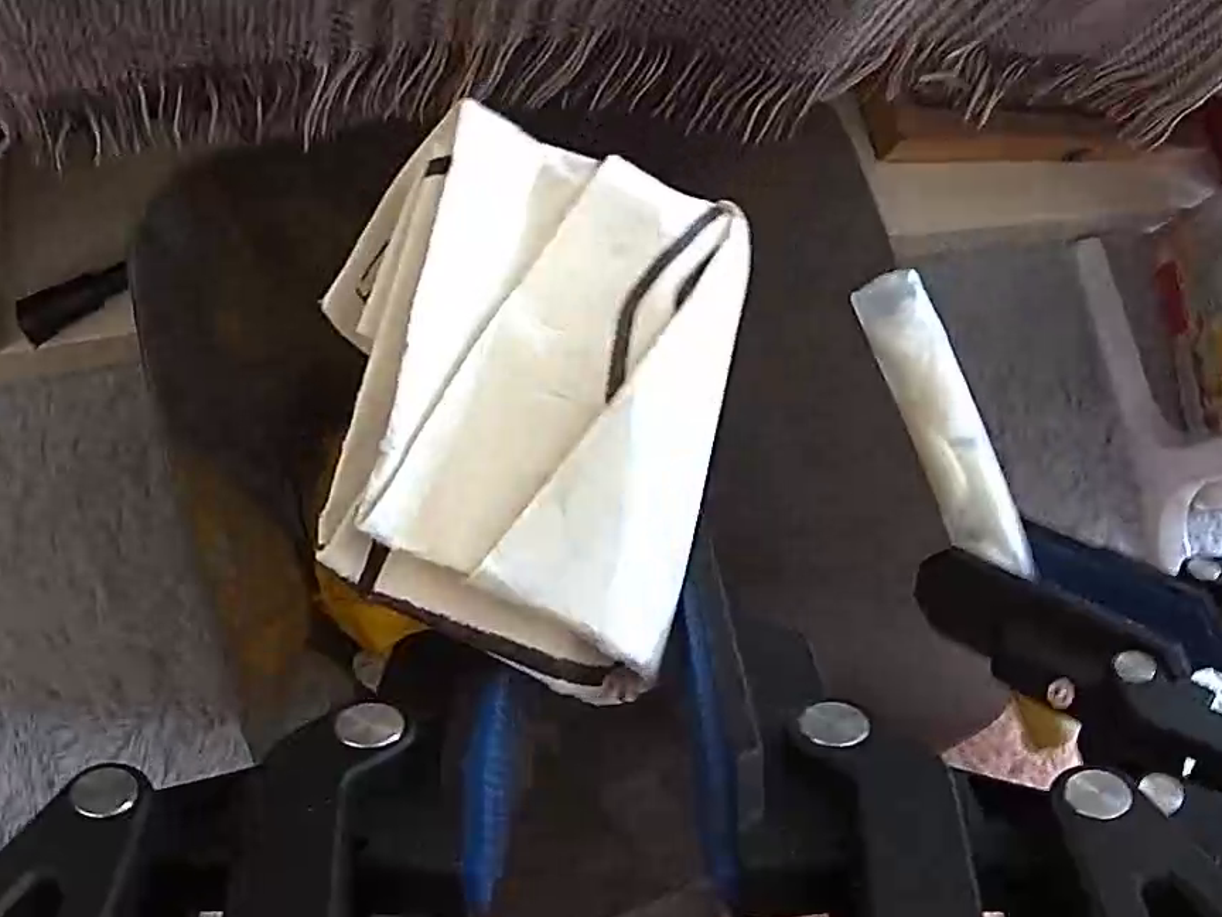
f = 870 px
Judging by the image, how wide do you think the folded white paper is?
approximately 37 mm
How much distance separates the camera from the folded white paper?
approximately 90 mm
